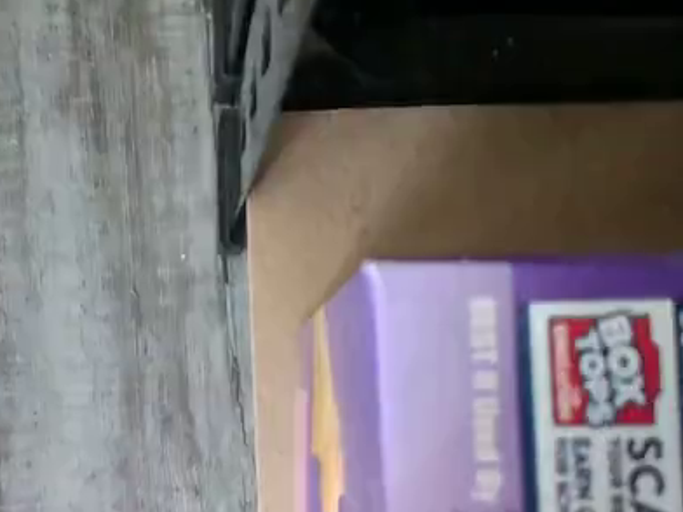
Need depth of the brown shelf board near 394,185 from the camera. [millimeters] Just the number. 304
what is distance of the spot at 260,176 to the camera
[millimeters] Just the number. 297
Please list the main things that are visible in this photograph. Purple box, brown board, grey wood-look surface, dark perforated metal piece.
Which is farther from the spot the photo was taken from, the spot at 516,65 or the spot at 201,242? spot at 201,242
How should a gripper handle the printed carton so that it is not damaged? Grip it gently, without crushing it.
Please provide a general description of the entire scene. A purple cardboard box with a printed Box Tops label rests on a brown board. A dark, perforated metal piece stands near the corner of the board, and a grey, weathered wood-look surface fills the left side. The area beyond the board is very dark.
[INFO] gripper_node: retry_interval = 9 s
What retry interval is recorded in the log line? The recorded retry interval is 9 s.
